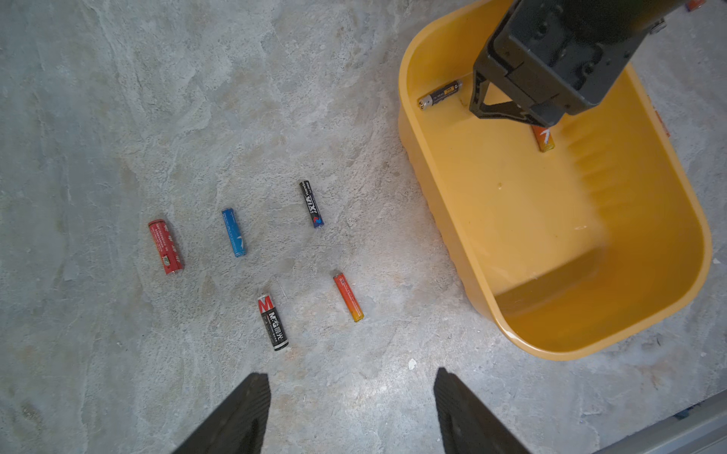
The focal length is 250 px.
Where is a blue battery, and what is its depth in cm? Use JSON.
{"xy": [233, 230], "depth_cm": 22.8}
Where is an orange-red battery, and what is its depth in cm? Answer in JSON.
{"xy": [157, 226], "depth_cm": 22.6}
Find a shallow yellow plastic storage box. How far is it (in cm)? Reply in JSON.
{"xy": [574, 229], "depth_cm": 23.6}
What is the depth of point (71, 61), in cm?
24.3
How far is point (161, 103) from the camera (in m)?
0.243
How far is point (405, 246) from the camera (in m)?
0.237
